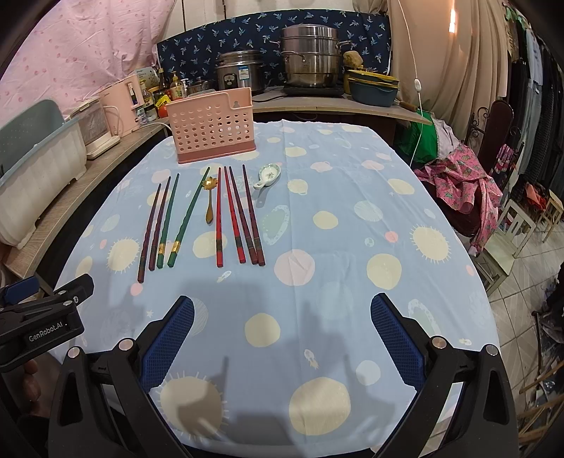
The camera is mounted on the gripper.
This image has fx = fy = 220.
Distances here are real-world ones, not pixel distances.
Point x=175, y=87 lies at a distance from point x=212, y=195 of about 109.2 centimeters.
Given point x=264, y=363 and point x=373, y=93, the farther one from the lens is point x=373, y=93.
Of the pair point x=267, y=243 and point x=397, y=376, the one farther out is point x=267, y=243.
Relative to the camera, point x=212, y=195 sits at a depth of 35.0 centimeters.
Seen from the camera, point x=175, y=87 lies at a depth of 92.3 centimeters.
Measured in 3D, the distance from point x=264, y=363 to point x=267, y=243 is 14.5 centimeters.
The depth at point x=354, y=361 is 16.7 centimeters.
